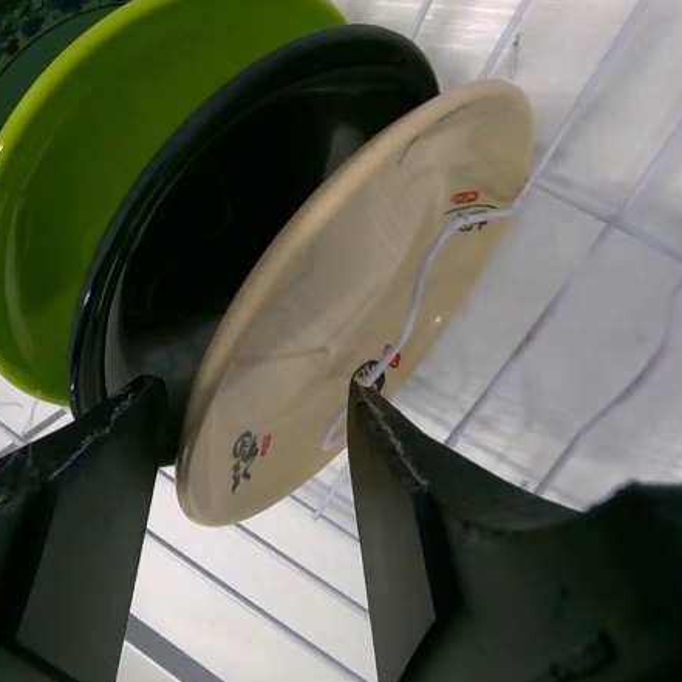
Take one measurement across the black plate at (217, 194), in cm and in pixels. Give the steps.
True span ≈ 11.7 cm
Edges: (74, 411), (372, 26)
Span in the image = sqrt((372 - 74)^2 + (411 - 26)^2) = 487 px
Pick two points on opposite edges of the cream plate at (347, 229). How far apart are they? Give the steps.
True span ≈ 13.1 cm
Edges: (188, 514), (490, 82)
Span in the image = sqrt((490 - 188)^2 + (514 - 82)^2) = 527 px
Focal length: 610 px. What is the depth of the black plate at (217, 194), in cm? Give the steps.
Distance = focal length * true span / span in the image = 610 * 11.7 / 487 = 14.7 cm
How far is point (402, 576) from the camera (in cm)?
7.9
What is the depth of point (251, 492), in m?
0.188
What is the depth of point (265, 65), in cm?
12.9
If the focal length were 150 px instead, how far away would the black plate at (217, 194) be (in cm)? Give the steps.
Distance = focal length * true span / span in the image = 150 * 11.7 / 487 = 3.6 cm
